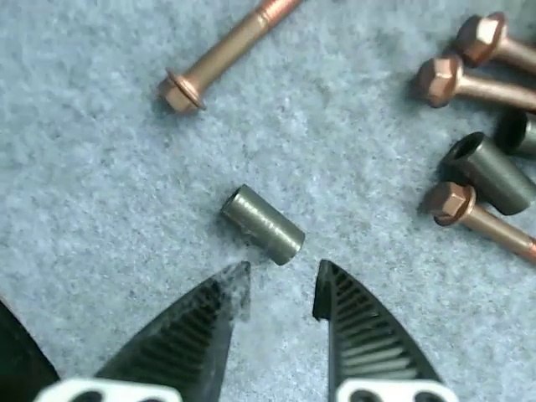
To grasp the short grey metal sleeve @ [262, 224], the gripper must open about 1.6 centimeters.
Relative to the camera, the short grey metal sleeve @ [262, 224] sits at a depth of 14.8 centimeters.
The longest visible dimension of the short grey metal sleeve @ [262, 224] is 3.5 centimeters.
